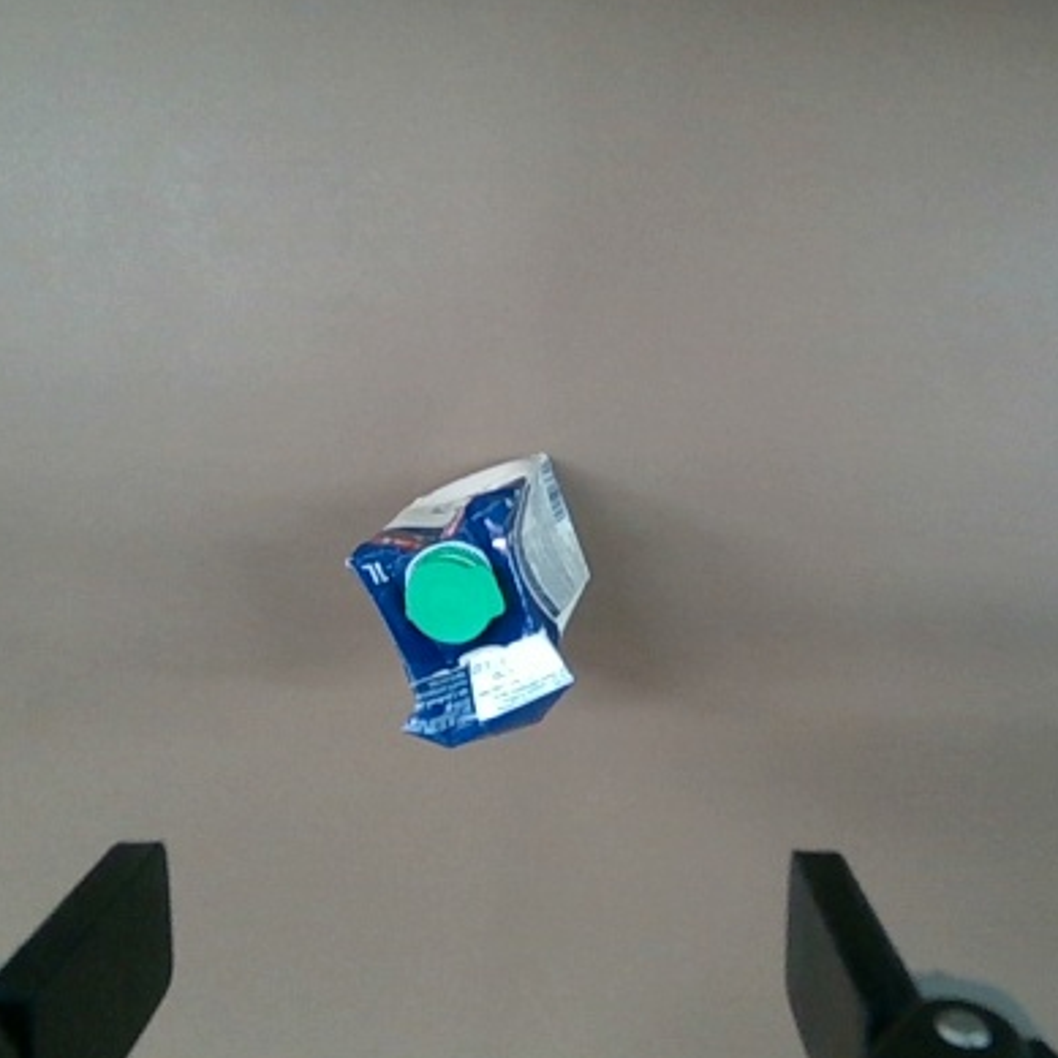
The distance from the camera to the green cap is 14 inches.
